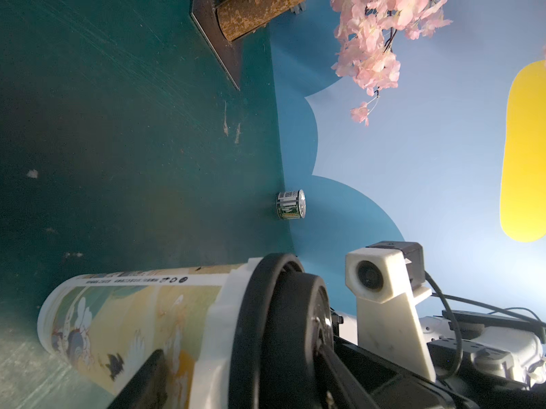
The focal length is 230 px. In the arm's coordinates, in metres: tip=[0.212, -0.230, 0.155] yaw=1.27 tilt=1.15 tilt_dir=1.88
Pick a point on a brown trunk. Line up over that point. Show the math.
Brown trunk: pixel (242, 16)
Going straight down, the gripper lands at: (63, 296)
Error right in the image ≈ 0.199 m
Error up in the image ≈ 0.352 m
Image right, in the arm's axes = (cos(yaw), sin(yaw)) = (cos(1.27), sin(1.27)) = (0.296, 0.955)
Image up, in the arm's axes = (-sin(yaw), cos(yaw)) = (-0.955, 0.296)
Move = error right × image right + error up × image up = 0.199 × (0.296, 0.955) + 0.352 × (-0.955, 0.296) = (-0.277, 0.294) m
Goal = tip + move = (0.212, -0.230) + (-0.277, 0.294) = (-0.065, 0.064) m
Length of the move = √((-0.277)² + 0.294²) = 0.404 m
Lined up to begin with (within 0.02 m)? 0.404 ≥ 0.02, so no
